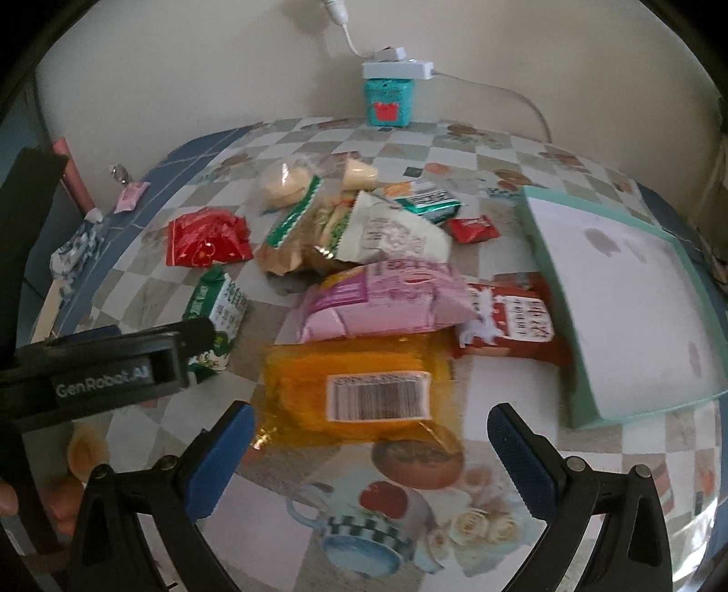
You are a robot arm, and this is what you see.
- From the teal box at pixel column 387, row 103, how far is the teal tray at pixel column 560, row 292? Reply in plain English.
- As the crow flies, the teal box at pixel column 387, row 103 to the teal tray at pixel column 560, row 292 is 16.0 inches.
- Give your best guess for how wide the pink packet at pixel column 387, row 301 is. Reply in plain English.
- Measured across, the pink packet at pixel column 387, row 301 comes to 1.7 inches.
- Next: overall length of the pink packet at pixel column 387, row 301. Reply in plain English.
- In real life, the pink packet at pixel column 387, row 301 is about 3.6 inches long.
- Tell me how far it is between the dark red packet at pixel column 514, row 319 and the orange packet at pixel column 360, row 387. Reply in plain English.
- As the crow flies, the dark red packet at pixel column 514, row 319 to the orange packet at pixel column 360, row 387 is 4.1 inches.
- Could you estimate how far the orange packet at pixel column 360, row 387 is from the camera? Reply in plain English.
- The depth of the orange packet at pixel column 360, row 387 is 5.1 inches.
- Can you tell me which is farther away, the teal box at pixel column 387, row 103 or the dark red packet at pixel column 514, row 319? Reply in plain English.
- Between the teal box at pixel column 387, row 103 and the dark red packet at pixel column 514, row 319, the one lying at greater depth is the teal box.
